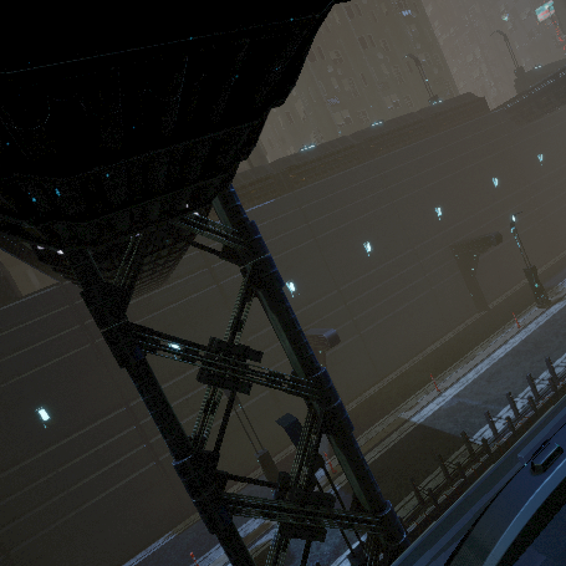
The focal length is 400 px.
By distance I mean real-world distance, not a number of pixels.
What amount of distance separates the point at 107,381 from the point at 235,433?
640 cm

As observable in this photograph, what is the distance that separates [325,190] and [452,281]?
1033 centimetres

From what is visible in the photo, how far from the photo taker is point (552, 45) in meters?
57.2

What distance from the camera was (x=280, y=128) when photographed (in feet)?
130

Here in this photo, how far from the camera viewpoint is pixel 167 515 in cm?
1855

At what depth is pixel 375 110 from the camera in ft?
123

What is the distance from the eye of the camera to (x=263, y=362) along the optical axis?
67.2 feet

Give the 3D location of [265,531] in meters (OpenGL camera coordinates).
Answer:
(-0.58, -9.26, -14.88)

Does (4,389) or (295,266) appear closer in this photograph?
(4,389)

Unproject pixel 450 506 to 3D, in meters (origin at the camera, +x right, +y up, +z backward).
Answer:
(4.85, -6.43, -10.99)

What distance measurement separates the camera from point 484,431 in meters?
14.0

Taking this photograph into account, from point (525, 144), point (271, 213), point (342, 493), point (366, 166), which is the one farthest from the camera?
point (525, 144)

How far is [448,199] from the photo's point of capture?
25.9 m

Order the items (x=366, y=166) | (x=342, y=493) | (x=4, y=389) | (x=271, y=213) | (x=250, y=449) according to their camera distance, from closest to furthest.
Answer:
(x=342, y=493)
(x=4, y=389)
(x=250, y=449)
(x=271, y=213)
(x=366, y=166)

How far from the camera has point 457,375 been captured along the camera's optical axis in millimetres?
18897

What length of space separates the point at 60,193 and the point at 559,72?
3234 cm

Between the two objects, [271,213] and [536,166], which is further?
[536,166]

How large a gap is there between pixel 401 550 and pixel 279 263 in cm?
1538

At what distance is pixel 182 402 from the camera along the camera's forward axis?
750 inches

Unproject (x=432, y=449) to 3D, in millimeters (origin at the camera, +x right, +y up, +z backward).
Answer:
(5655, -6274, -14483)

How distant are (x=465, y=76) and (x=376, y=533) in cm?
8395

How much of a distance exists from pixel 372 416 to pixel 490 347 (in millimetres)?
7206

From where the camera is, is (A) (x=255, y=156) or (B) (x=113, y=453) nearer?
(B) (x=113, y=453)
